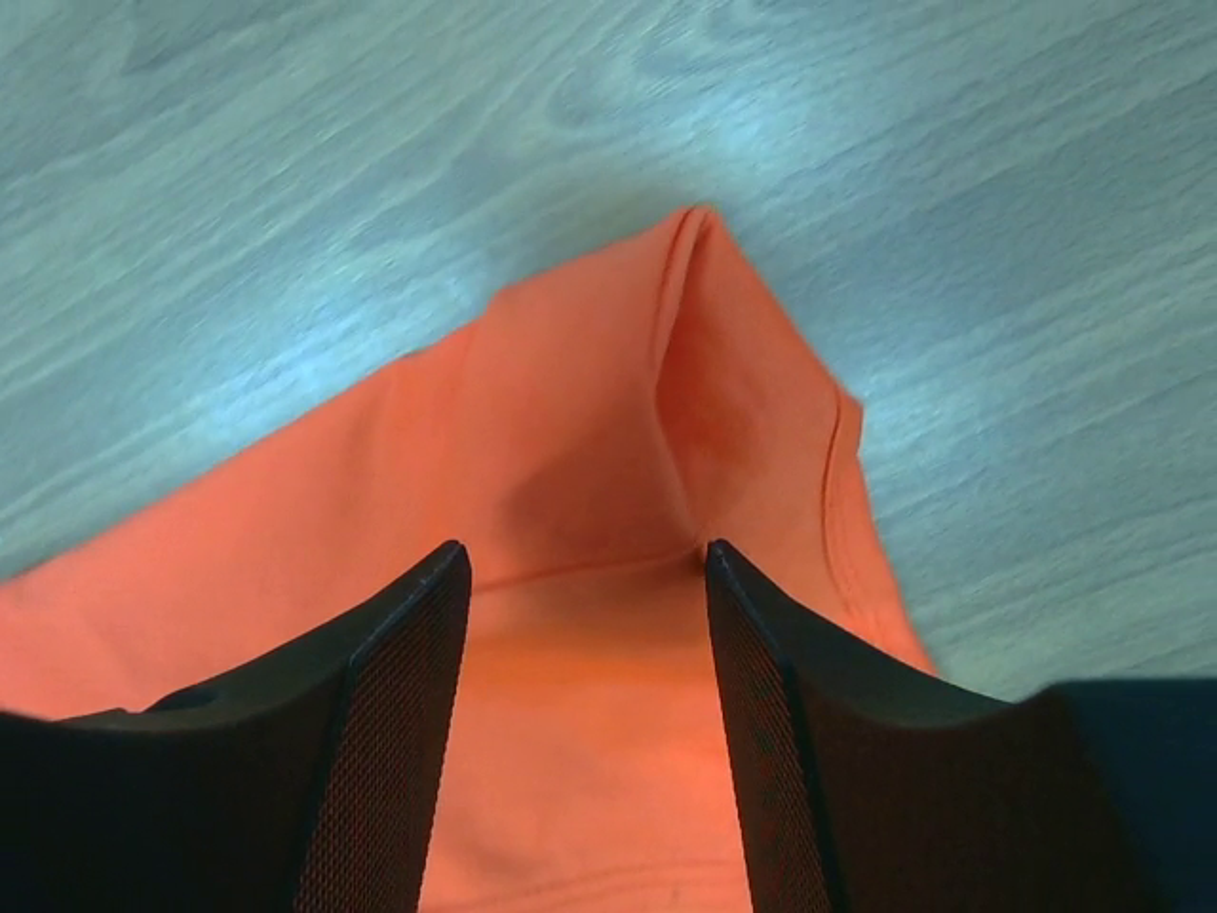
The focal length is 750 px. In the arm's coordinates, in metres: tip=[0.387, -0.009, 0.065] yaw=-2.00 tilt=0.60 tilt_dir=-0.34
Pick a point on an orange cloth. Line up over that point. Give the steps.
Orange cloth: pixel (636, 409)
Spot straight below the gripper: (593, 519)
Gap right in the image ≈ 0.010 m
Gap up in the image ≈ 0.024 m
Image right, in the arm's axes = (cos(yaw), sin(yaw)) = (cos(-2.00), sin(-2.00)) = (-0.416, -0.909)
Image up, in the arm's axes = (-sin(yaw), cos(yaw)) = (0.909, -0.416)
Move = gap right × image right + gap up × image up = 0.010 × (-0.416, -0.909) + 0.024 × (0.909, -0.416) = (0.018, -0.019) m
Goal = tip + move = (0.387, -0.009) + (0.018, -0.019) = (0.405, -0.028) m
Distance to move = √(0.018² + (-0.019)²) = 0.026 m
Lined up before moving (within 0.02 m)? 0.026 ≥ 0.02, so no
